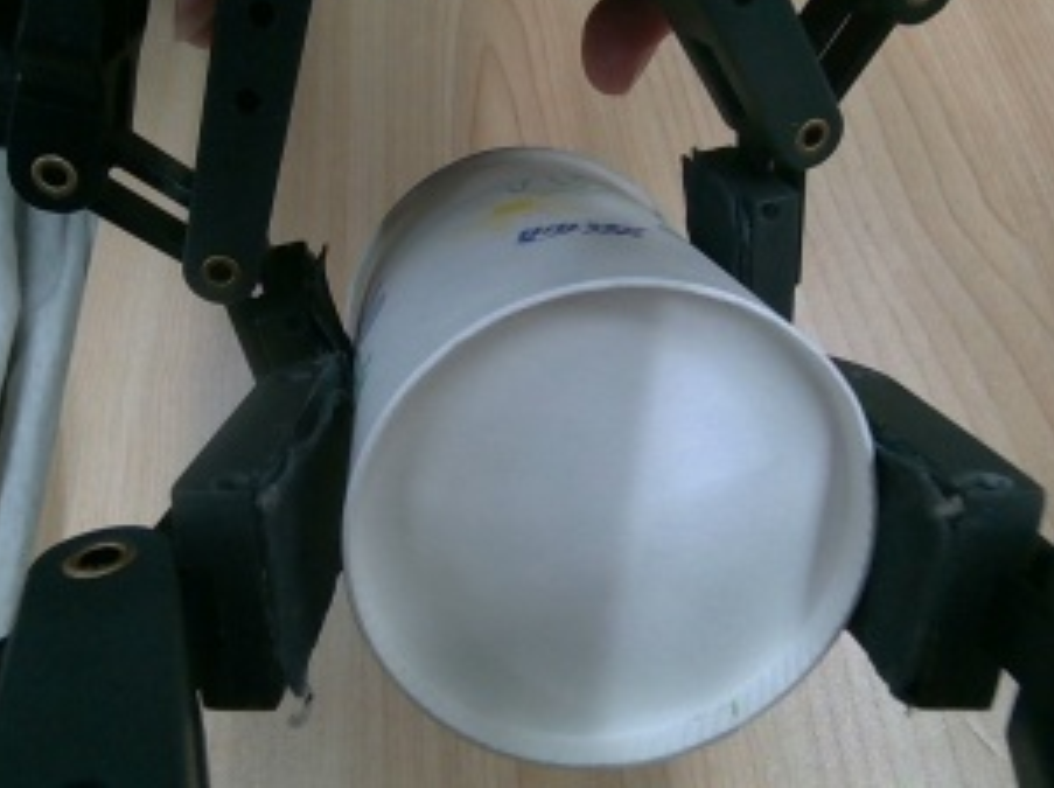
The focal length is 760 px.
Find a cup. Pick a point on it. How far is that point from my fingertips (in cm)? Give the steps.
Where the fingertips would meet: at (566, 411), depth ≈ 11.2 cm
Cup: at (607, 516), depth ≈ 7.2 cm
Forward = object depth - fingertip depth = 7.2 - 11.2 = -4.0 cm
Right of the fingertips ≈ 0.1 cm
Down from the fingertips ≈ 0.8 cm
Distance = sqrt(forward^2 + right^2 + down^2) = sqrt((-4.0)^2 + 0.1^2 + 0.8^2) = 4.1 cm
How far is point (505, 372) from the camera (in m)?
0.068
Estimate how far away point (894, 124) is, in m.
0.216
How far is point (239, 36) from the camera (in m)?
0.087
